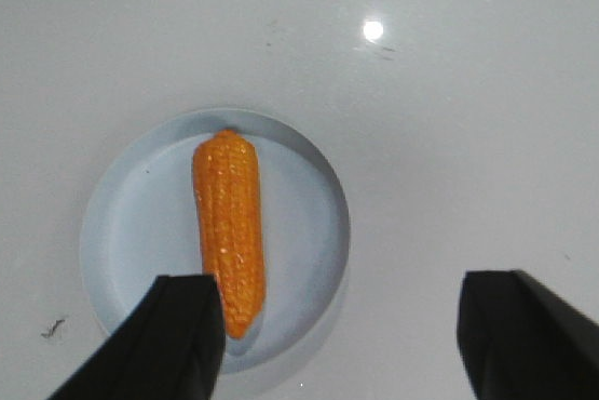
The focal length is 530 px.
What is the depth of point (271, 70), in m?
0.41
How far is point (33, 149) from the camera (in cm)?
39.5
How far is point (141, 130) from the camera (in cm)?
39.8
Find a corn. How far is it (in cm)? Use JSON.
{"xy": [229, 227], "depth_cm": 34.0}
